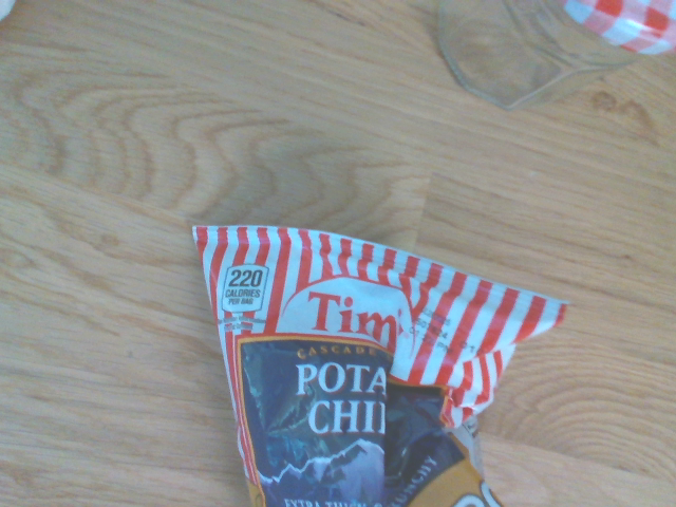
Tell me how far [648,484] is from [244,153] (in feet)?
0.77

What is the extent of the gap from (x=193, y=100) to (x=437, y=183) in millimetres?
110

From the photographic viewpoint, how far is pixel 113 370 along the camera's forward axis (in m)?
0.24

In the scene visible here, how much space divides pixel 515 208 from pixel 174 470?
7.17 inches

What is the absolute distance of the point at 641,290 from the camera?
0.31 metres

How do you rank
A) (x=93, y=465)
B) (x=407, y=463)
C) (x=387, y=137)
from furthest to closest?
1. (x=387, y=137)
2. (x=93, y=465)
3. (x=407, y=463)

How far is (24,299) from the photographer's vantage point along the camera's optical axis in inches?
9.25

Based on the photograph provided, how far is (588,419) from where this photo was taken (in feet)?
0.95

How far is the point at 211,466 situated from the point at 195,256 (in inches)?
3.17

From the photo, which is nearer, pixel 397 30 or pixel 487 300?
pixel 487 300

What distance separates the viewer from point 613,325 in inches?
11.81

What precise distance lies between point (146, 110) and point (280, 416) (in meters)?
0.13

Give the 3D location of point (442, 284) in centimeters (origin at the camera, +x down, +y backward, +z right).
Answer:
(1.4, -23.7, 3.8)

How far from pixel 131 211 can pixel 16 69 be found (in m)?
0.07

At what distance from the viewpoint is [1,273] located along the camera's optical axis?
234 millimetres

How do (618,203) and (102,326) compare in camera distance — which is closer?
(102,326)

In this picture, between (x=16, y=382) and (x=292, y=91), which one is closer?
(x=16, y=382)

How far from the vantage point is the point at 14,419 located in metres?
0.23

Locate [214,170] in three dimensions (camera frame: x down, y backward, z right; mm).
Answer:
(-31, -259, -50)

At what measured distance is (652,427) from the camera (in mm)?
300

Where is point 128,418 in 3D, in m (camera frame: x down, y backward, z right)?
(0.064, -0.240, -0.078)

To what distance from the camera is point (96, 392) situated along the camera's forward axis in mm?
238

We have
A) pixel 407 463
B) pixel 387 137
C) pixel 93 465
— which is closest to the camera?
pixel 407 463
